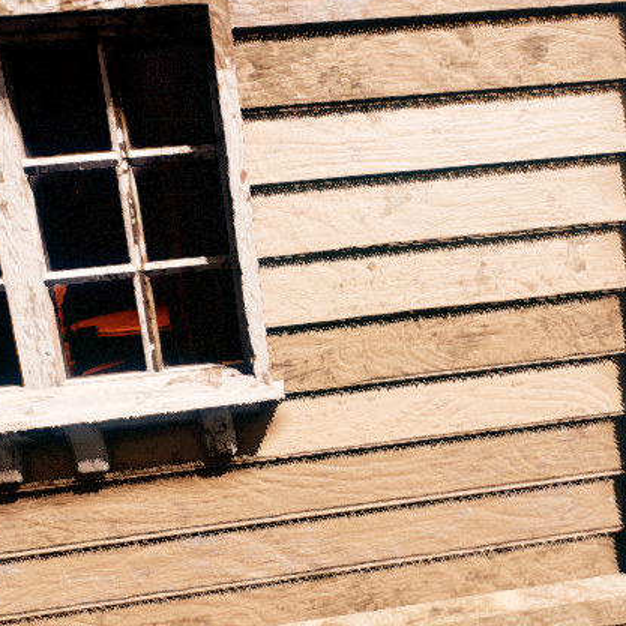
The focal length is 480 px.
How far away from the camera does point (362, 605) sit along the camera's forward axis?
1.66 m

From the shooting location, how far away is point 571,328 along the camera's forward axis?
1.57 meters

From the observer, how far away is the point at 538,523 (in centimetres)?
167

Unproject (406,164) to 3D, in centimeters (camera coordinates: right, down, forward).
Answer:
(28, -45, 144)

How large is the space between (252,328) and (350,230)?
42 centimetres

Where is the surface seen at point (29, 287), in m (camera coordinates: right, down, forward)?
(-0.86, -0.08, 1.45)

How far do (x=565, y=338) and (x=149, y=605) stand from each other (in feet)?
5.38

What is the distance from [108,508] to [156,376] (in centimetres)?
45

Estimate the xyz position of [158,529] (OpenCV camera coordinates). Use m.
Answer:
(-0.50, 0.70, 1.55)

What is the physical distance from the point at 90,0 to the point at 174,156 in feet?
1.43

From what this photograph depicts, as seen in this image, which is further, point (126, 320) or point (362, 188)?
point (126, 320)

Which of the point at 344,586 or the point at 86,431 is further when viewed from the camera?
the point at 344,586

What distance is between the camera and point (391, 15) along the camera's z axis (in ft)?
4.52

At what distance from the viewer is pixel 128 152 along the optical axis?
4.70ft

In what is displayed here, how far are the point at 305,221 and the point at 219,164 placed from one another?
1.01ft

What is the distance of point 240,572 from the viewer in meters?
1.60

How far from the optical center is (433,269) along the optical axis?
59.4 inches

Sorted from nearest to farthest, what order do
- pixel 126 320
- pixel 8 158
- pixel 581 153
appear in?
1. pixel 8 158
2. pixel 581 153
3. pixel 126 320

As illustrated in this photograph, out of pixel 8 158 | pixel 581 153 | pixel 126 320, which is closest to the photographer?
pixel 8 158

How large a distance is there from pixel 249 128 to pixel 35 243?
28.6 inches

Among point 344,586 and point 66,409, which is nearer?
point 66,409

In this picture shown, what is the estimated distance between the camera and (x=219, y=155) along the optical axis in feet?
4.72

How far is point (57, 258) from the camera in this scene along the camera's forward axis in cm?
1277
